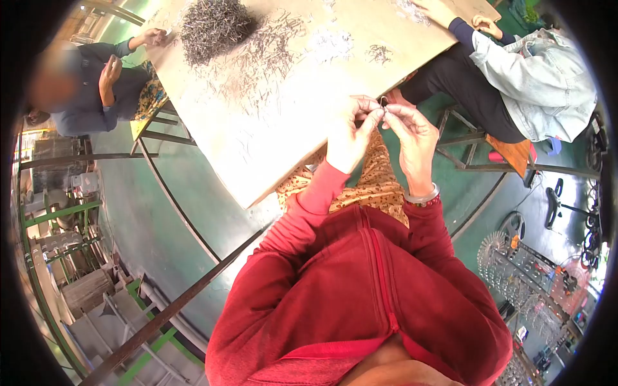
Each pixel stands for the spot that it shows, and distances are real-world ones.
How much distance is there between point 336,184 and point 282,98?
252mm

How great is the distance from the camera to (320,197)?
297mm

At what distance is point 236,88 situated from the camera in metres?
0.409

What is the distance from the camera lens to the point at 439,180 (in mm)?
1078

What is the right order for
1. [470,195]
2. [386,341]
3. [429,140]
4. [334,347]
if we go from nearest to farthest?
[334,347] → [386,341] → [429,140] → [470,195]

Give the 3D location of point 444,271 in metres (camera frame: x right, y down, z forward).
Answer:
(0.214, 0.122, 0.254)

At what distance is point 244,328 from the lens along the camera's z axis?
6.13 inches

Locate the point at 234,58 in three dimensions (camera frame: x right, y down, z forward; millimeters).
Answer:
(-207, -364, 396)

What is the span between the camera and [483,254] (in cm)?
62.5

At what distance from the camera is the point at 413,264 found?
0.223 meters

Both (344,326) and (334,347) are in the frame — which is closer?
(334,347)

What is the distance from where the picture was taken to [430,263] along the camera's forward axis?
291 mm

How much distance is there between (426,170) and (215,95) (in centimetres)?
50.2

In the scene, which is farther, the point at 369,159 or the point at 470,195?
the point at 470,195

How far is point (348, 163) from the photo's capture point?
0.267 metres

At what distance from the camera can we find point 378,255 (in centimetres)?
24.2

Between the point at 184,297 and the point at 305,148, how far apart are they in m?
0.632

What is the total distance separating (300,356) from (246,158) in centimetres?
40.9

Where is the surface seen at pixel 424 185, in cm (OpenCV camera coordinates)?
(16.9, -1.8, 26.7)

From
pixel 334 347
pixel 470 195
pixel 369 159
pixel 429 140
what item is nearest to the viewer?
pixel 334 347

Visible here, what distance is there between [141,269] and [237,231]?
1.743 meters

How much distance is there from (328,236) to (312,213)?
0.091 metres

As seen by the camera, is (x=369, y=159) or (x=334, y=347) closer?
(x=334, y=347)
